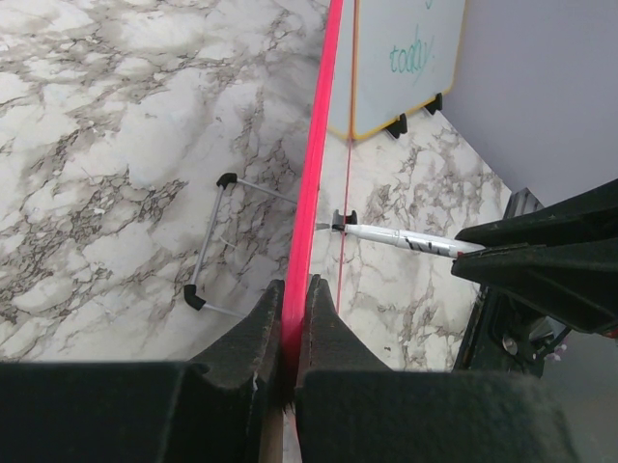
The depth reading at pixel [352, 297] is 48 centimetres.
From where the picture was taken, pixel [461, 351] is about 54 centimetres away.
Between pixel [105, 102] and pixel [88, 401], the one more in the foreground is pixel [88, 401].
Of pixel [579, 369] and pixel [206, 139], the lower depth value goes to pixel [206, 139].
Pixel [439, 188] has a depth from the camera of 69 centimetres.
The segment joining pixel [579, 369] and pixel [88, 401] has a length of 82 centimetres.
